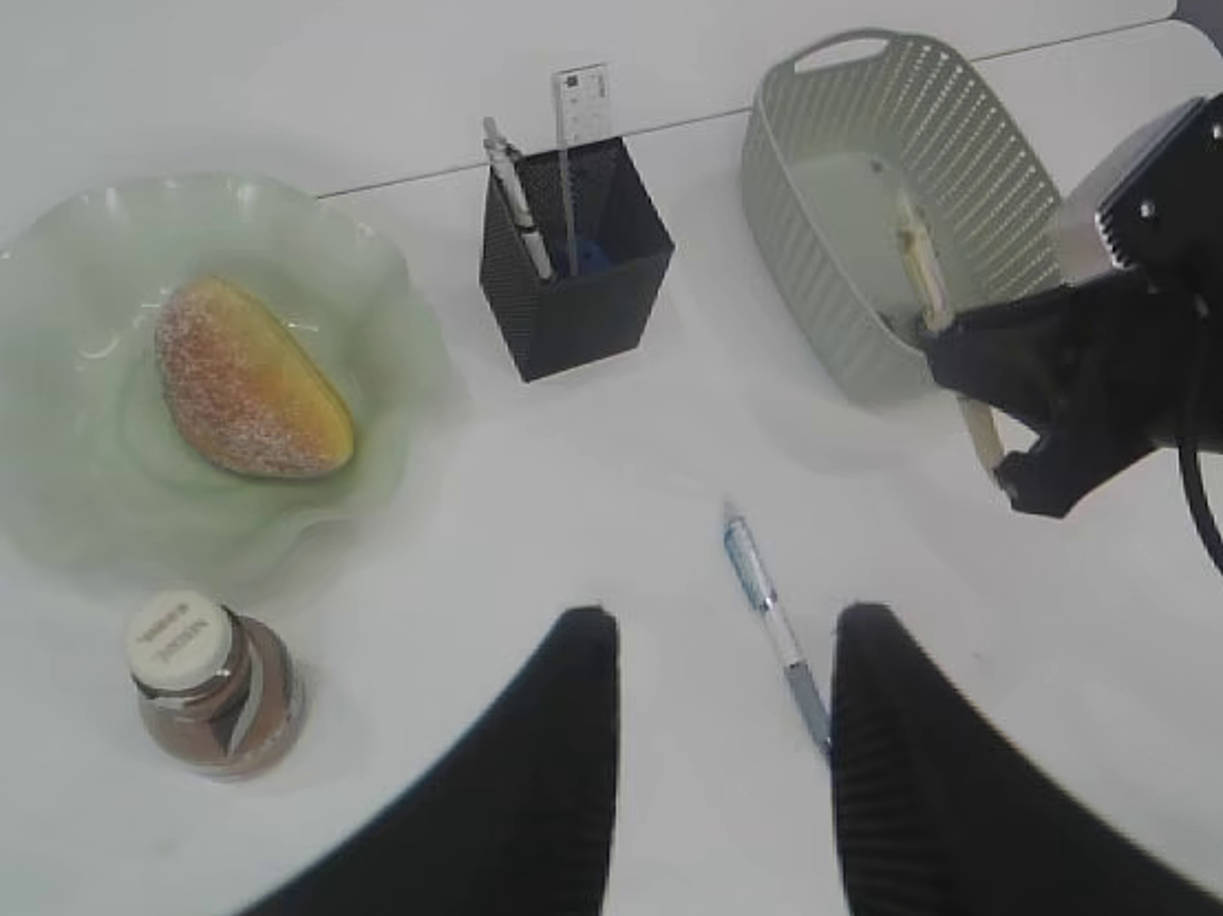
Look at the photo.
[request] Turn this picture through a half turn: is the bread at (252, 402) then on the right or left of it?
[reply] right
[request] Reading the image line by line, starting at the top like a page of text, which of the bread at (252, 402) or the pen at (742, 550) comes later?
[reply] the pen
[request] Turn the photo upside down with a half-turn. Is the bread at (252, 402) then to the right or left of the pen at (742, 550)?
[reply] right
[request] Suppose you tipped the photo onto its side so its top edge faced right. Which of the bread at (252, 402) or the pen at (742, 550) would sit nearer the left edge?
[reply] the pen
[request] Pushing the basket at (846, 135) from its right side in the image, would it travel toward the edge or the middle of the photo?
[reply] the middle
